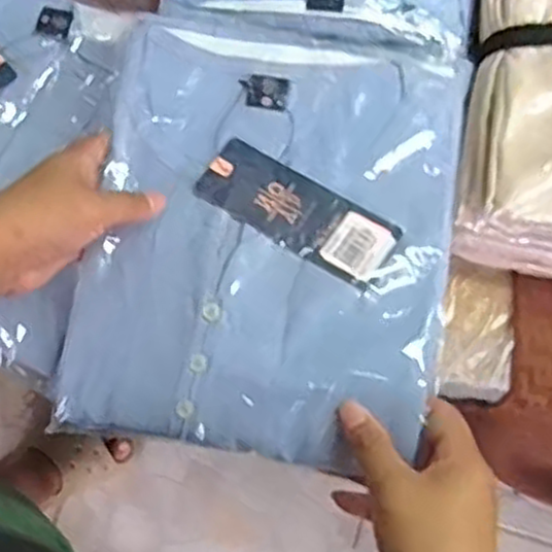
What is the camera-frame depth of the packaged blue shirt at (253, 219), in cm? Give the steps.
Opposite edges: (296, 41), (230, 451)
Actual size parallel to the image plane ~ 24.7 cm
Size in pixels = sqrt((296 - 230)**2 + (451 - 41)**2) = 415 px
Focal length ~ 770 px
Depth = focal length * actual size / size in pixels = 770 * 24.7 / 415 = 45.8 cm
